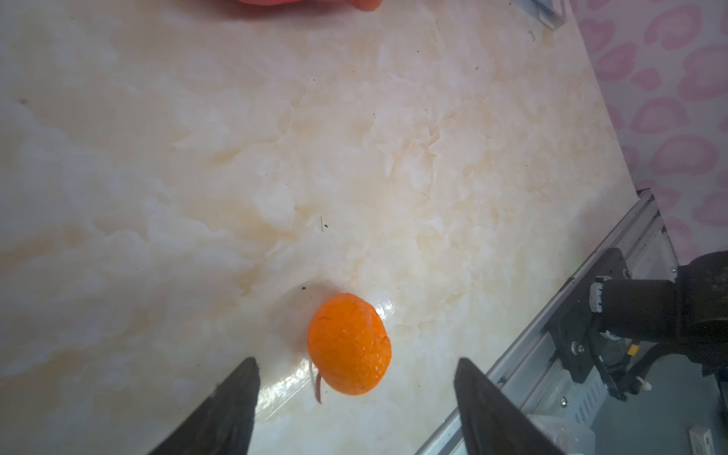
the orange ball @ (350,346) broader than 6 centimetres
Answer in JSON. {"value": false}
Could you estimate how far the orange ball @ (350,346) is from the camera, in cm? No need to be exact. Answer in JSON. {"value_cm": 13}
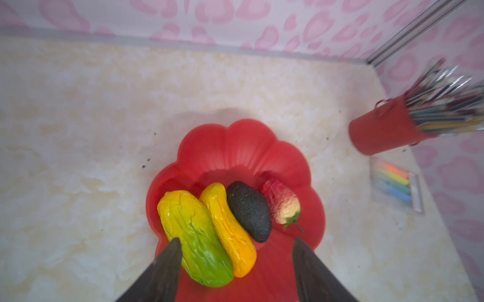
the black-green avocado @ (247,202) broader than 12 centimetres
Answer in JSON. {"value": false}
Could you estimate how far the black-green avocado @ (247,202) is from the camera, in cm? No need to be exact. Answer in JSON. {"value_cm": 24}
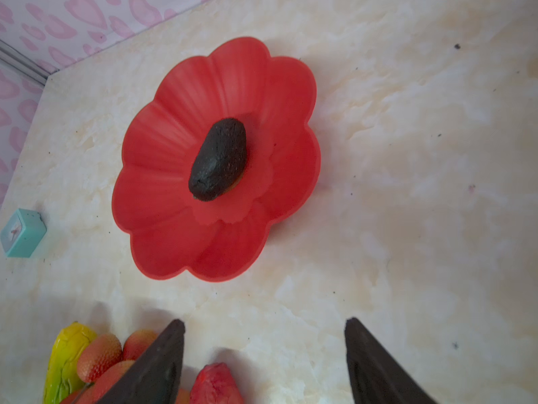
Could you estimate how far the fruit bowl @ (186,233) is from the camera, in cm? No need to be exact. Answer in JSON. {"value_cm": 26}
